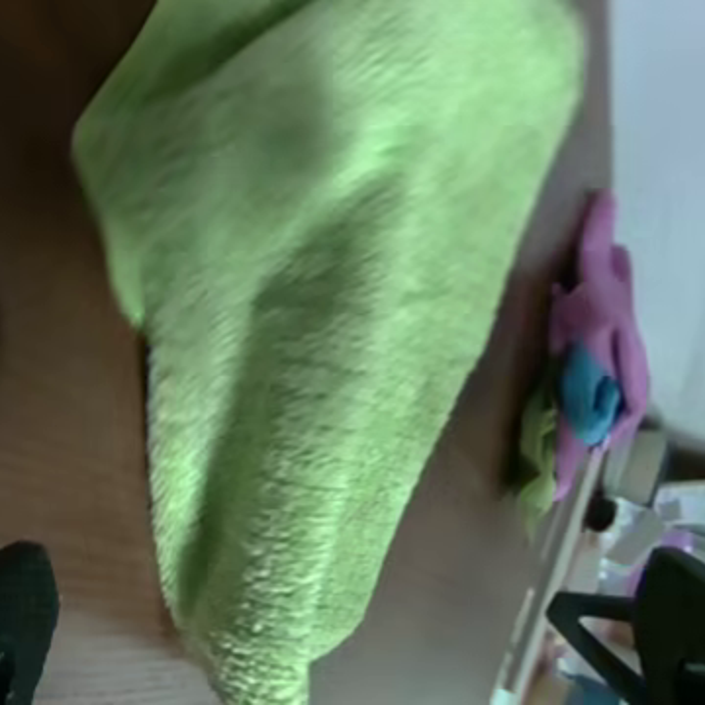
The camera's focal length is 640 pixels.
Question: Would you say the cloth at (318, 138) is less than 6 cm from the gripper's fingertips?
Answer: No

